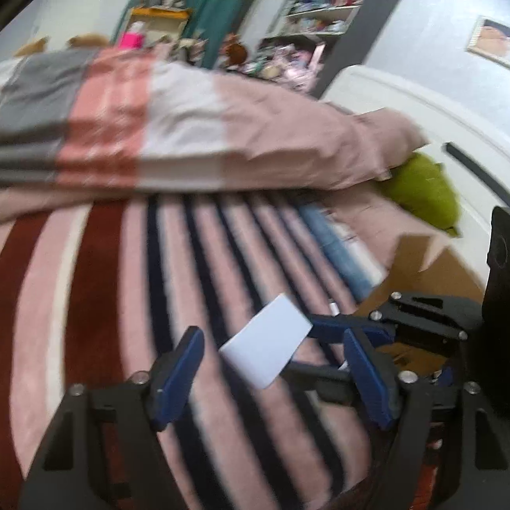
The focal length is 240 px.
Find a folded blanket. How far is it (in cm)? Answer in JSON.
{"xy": [157, 130], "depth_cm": 35.4}
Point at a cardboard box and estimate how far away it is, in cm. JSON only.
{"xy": [432, 270], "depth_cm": 37.2}
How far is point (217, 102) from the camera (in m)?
0.413
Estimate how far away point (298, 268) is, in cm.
43.1
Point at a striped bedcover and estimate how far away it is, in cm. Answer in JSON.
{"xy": [98, 294], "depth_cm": 23.7}
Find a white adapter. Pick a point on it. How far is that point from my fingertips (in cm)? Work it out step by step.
Where the fingertips would meet: at (273, 328), depth ≈ 13.1 cm
White adapter: at (267, 348), depth ≈ 13.8 cm
Ahead = object depth - fingertip depth = 13.8 - 13.1 = 0.7 cm
Right of the fingertips ≈ -0.3 cm
Down from the fingertips ≈ 1.5 cm
Distance = √(ahead² + right² + down²) = √(0.7² + (-0.3)² + 1.5²) = 1.7 cm
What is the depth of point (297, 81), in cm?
123.9
